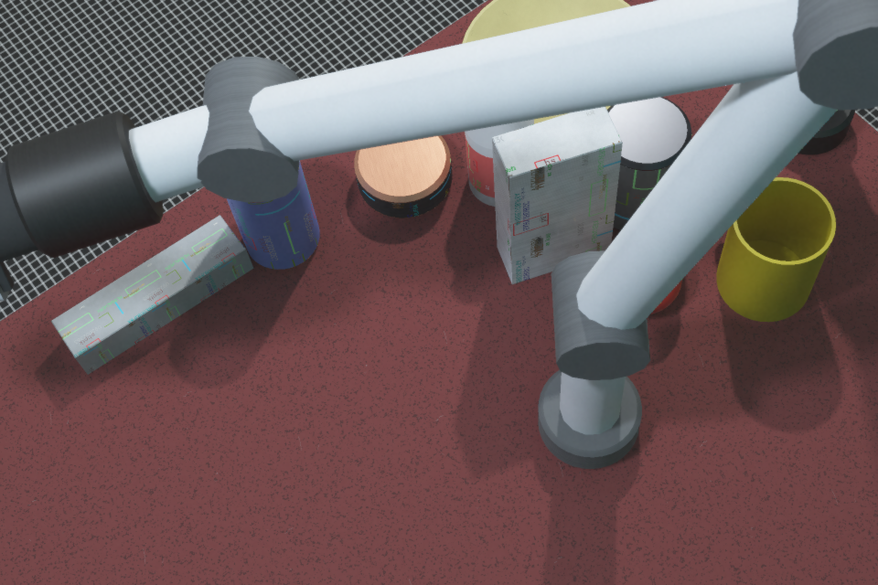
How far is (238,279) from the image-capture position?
1.126 meters

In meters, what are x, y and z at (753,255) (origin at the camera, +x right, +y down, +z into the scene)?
(0.242, -0.029, 0.994)

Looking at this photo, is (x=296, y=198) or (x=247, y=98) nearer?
(x=247, y=98)

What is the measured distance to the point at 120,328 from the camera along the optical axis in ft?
3.513

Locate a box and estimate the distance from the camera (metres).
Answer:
(555, 190), 0.991 metres

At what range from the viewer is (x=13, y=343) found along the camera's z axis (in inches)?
43.74

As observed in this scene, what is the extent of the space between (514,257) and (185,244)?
282mm

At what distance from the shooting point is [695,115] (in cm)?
117.3

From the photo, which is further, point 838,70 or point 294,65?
point 294,65

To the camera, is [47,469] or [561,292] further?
[47,469]

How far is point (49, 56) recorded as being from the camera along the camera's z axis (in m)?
2.273

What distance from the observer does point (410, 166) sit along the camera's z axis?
44.32 inches

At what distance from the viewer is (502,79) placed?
2.199 ft

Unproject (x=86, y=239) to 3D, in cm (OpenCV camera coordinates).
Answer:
(-21.5, -3.3, 78.6)

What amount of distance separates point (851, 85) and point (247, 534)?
0.621 m

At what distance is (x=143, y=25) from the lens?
2291 millimetres

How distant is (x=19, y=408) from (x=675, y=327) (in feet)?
1.814

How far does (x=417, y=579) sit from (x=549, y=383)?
18.4cm

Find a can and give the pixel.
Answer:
(404,176)
